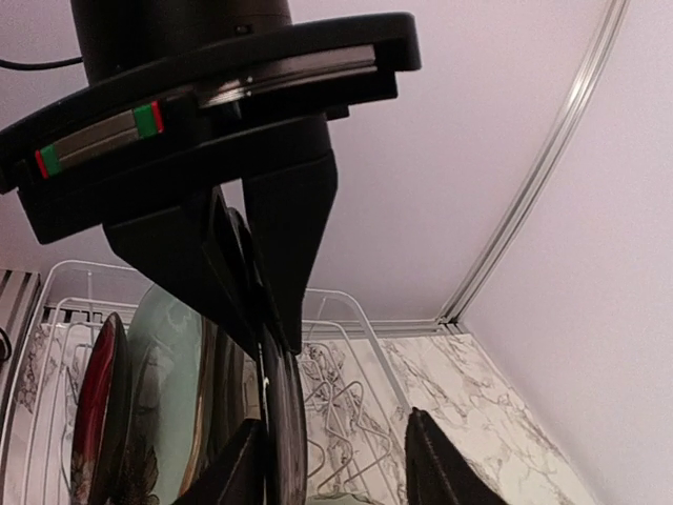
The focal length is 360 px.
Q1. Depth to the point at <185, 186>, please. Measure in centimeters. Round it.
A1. 7 centimeters.

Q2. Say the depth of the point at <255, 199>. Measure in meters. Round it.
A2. 0.07 meters.

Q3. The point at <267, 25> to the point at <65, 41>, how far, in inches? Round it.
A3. 13 inches.

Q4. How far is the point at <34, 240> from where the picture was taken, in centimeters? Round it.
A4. 34 centimeters.

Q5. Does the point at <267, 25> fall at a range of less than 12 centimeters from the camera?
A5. Yes.

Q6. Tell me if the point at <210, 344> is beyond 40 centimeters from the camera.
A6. No.

